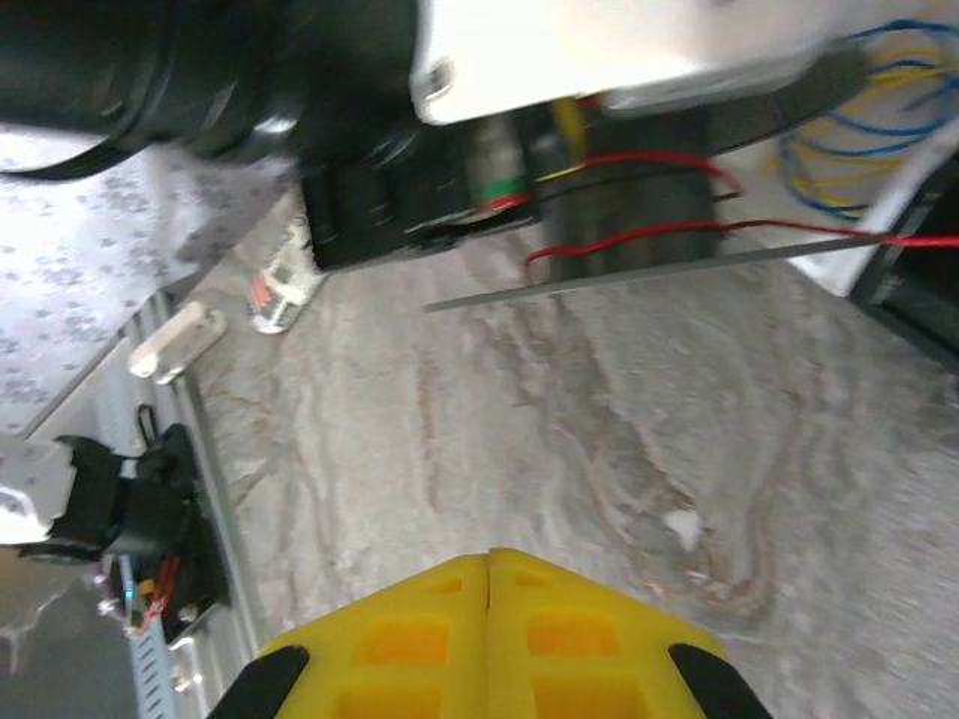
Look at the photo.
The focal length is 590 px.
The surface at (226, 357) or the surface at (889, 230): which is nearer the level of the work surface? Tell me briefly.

The one that's lower is the surface at (226, 357).

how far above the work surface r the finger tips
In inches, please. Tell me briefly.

To bring its tips level with the work surface, the hand must descend 10.0 inches.

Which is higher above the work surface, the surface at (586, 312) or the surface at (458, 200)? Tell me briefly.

Of the surface at (586, 312) and the surface at (458, 200), the surface at (458, 200) is higher.

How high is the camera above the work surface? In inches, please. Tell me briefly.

The camera is 13.5 inches above the work surface.

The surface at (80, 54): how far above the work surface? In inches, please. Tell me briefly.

The surface at (80, 54) is 12.6 inches above the work surface.

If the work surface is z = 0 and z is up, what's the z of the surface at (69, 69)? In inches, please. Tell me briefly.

The surface at (69, 69) is 12.6 inches above the work surface.

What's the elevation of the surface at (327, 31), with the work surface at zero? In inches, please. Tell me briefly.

The surface at (327, 31) is 11.5 inches above the work surface.

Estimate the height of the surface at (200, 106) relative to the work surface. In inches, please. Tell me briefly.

Relative to the work surface, the height of the surface at (200, 106) is 11.9 inches.

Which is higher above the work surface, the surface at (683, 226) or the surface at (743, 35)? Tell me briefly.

The one that's higher is the surface at (743, 35).

